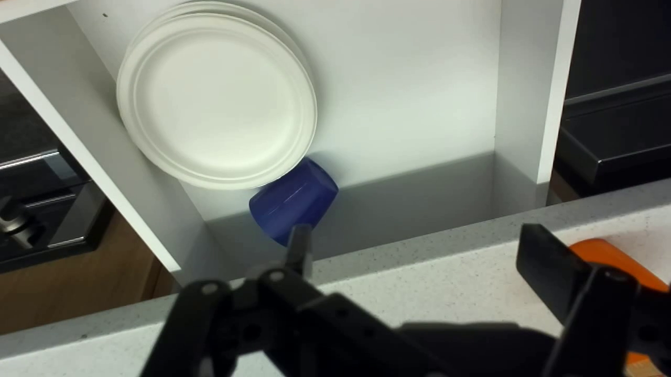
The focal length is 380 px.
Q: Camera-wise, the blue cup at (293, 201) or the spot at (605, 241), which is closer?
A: spot at (605, 241)
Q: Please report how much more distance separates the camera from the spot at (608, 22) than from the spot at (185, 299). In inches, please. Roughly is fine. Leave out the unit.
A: 19
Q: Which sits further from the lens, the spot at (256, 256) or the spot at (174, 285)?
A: spot at (256, 256)
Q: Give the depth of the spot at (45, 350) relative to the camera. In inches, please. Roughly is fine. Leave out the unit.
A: 14
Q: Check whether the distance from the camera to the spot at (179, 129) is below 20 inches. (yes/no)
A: yes
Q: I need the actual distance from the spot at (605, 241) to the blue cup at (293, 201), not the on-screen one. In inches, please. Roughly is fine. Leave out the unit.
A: 12
